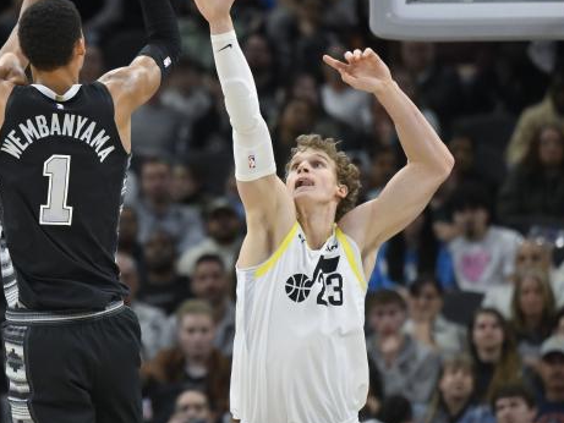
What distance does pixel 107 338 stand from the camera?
46.1 ft

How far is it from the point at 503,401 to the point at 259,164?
8702mm

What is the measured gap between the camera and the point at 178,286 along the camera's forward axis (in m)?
27.0

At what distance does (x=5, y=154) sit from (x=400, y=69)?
16783 millimetres

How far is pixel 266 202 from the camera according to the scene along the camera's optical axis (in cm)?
1442

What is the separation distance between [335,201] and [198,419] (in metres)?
8.92

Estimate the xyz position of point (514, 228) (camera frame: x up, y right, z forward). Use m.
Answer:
(-0.12, 1.69, 27.21)

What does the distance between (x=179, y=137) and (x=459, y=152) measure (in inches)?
152

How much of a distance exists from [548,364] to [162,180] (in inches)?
235

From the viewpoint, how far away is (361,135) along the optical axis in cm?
2938

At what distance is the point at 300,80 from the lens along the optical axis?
29883 mm

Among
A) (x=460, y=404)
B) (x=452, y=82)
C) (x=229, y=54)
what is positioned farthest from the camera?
(x=452, y=82)

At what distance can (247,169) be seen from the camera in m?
14.2

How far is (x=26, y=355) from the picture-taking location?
13956 mm

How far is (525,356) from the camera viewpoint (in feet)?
79.7

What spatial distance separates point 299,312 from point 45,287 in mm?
1060

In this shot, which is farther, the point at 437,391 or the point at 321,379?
the point at 437,391

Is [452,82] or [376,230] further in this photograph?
[452,82]

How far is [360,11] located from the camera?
31.7 meters

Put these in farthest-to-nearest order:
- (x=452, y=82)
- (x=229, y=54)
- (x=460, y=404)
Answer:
(x=452, y=82) → (x=460, y=404) → (x=229, y=54)

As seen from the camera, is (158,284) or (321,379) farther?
(158,284)

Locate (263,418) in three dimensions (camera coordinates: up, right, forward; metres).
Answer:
(-0.80, -0.07, 14.46)

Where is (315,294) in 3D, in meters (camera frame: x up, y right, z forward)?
(-0.32, 0.13, 14.49)
